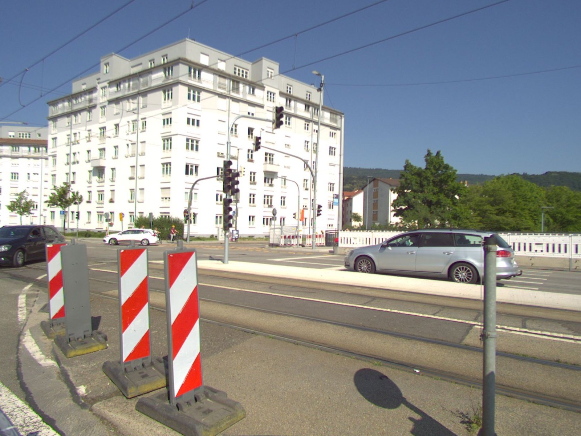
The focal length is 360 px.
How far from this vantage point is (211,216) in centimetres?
4301

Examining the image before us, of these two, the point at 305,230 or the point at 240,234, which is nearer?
the point at 240,234

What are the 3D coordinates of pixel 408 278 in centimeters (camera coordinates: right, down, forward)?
(315, 157, 997)

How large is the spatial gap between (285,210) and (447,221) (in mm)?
20708

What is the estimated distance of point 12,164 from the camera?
68.9m

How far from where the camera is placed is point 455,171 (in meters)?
41.1

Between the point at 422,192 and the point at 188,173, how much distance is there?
26391 millimetres

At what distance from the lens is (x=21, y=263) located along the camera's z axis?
39.7 ft

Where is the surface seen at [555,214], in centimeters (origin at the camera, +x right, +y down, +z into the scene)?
(4183, -60, 6054)

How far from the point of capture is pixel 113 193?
46.0m

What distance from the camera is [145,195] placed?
42576 millimetres

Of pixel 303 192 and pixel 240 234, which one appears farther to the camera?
pixel 303 192

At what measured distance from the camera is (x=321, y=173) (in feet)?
187

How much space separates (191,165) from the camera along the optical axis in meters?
41.3

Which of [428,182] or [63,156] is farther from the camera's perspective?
[63,156]

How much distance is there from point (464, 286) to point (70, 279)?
9.78 m

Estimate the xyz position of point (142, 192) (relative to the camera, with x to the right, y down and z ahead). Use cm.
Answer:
(-1803, -309, 4298)

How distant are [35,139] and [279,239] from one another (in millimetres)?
67146

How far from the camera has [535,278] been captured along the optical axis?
40.1 feet

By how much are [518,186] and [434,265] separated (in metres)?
51.6

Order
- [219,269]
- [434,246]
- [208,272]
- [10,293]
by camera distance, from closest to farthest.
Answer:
[10,293] < [434,246] < [208,272] < [219,269]

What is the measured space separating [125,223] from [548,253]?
42.3m

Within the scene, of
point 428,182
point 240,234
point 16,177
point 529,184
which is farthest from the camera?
point 16,177
